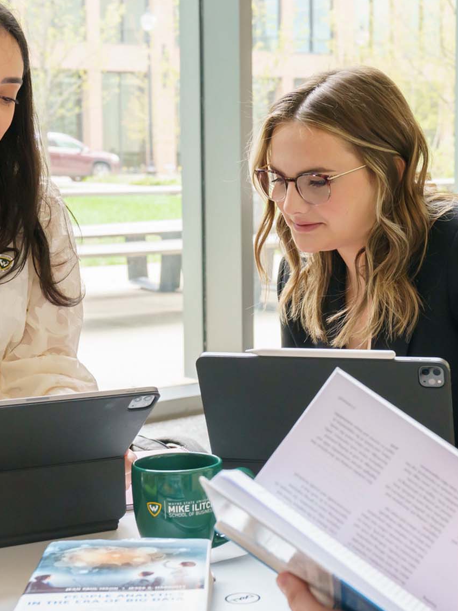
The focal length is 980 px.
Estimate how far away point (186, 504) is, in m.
1.221
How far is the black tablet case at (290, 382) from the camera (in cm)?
125.8
